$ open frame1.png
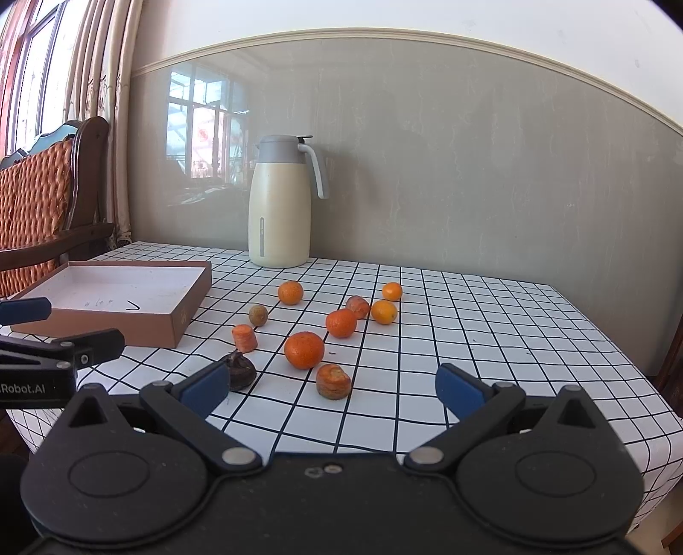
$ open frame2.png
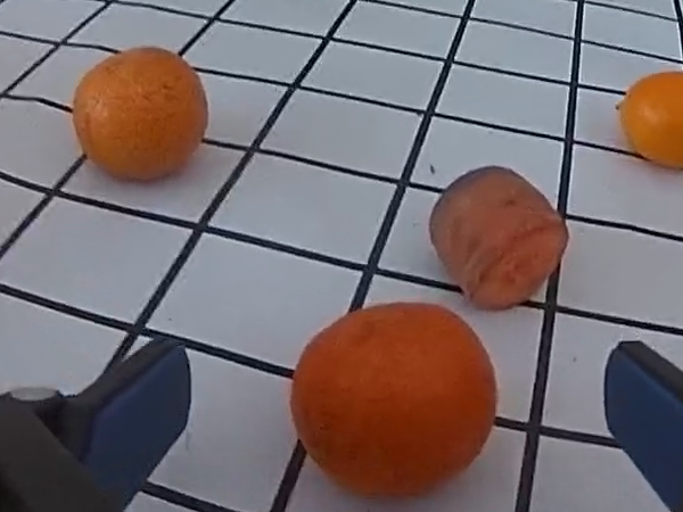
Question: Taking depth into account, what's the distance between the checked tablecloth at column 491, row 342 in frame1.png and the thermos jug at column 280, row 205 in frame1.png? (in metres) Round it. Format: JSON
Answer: {"value_m": 0.45}

